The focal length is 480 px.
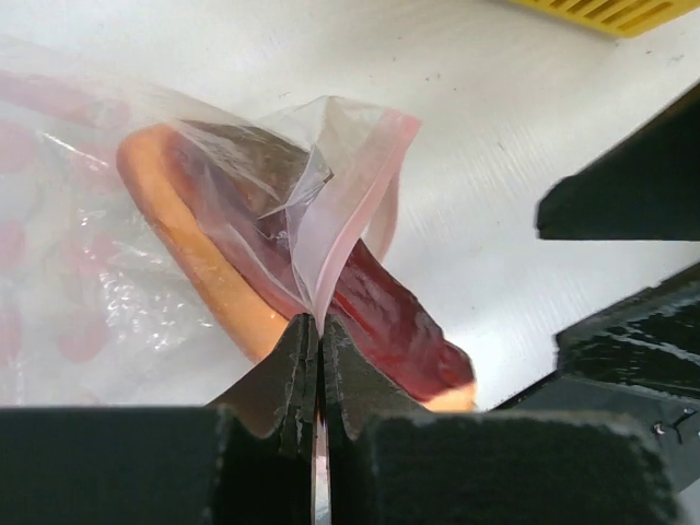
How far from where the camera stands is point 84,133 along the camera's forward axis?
11.34 inches

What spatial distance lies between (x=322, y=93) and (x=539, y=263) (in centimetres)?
20.3

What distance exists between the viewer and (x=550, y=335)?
35.3 centimetres

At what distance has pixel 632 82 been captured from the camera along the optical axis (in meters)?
0.381

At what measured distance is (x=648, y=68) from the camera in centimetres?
38.5

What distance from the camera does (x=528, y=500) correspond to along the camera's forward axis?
0.027m

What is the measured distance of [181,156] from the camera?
190 millimetres

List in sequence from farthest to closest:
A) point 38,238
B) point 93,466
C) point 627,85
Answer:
point 627,85, point 38,238, point 93,466

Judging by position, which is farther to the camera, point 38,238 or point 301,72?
point 301,72

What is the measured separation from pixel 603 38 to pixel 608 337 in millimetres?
359

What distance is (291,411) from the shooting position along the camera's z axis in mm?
73

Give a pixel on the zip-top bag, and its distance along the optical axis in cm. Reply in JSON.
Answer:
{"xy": [21, 219], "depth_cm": 27.5}

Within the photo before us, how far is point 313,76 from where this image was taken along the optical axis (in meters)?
0.326

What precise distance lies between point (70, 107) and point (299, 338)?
0.893 feet

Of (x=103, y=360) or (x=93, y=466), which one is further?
(x=103, y=360)

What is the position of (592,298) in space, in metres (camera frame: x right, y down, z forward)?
(0.183, 0.028, 0.362)

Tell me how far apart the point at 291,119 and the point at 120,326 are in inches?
6.97

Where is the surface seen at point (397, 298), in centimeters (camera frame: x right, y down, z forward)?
(1.5, 1.3, 16.3)
